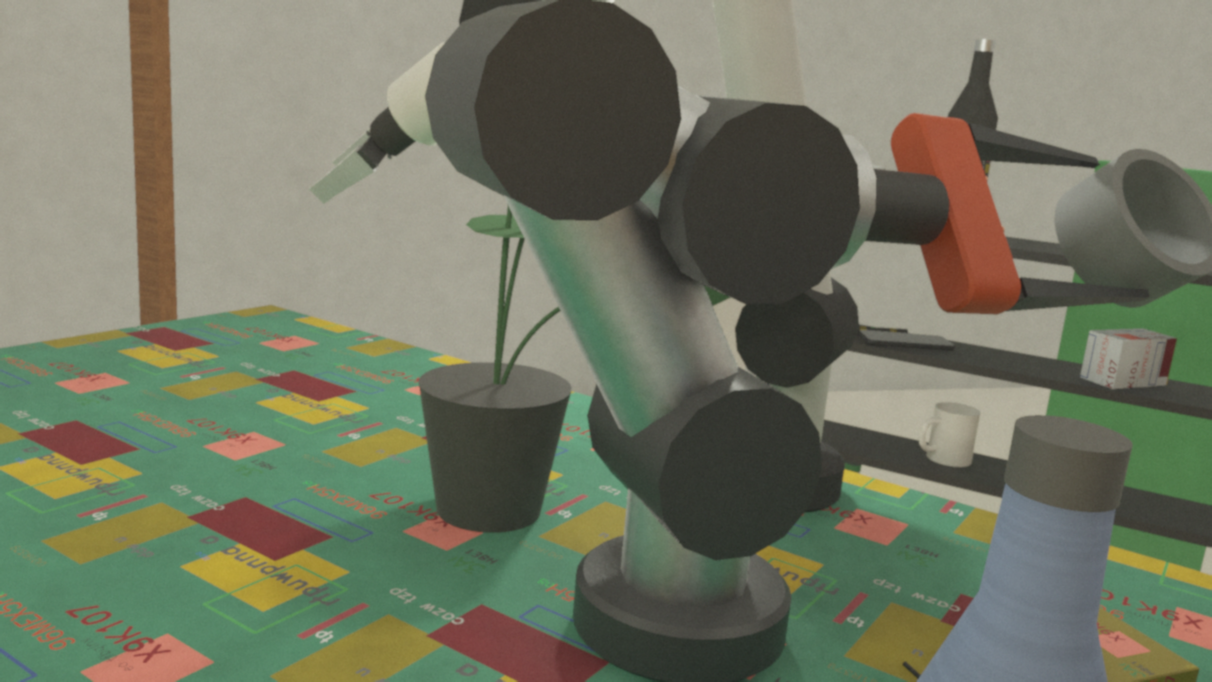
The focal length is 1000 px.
Measured from the camera, the point at (499, 340) is 0.713 metres away.
From the lens, the point at (792, 510) is about 0.546 metres away.
The point at (1108, 675) and the point at (663, 38) differ in depth, and the closer of them is the point at (1108, 675).
The distance from the point at (532, 377) to the point at (699, 1) is 3.029 metres.
The point at (699, 1) has a depth from the camera of 3.495 metres.
Depth-wise, of the point at (158, 190) and the point at (532, 377), the nearer is the point at (532, 377).
The point at (792, 510) and the point at (663, 38) sit about 3.160 metres from each other.
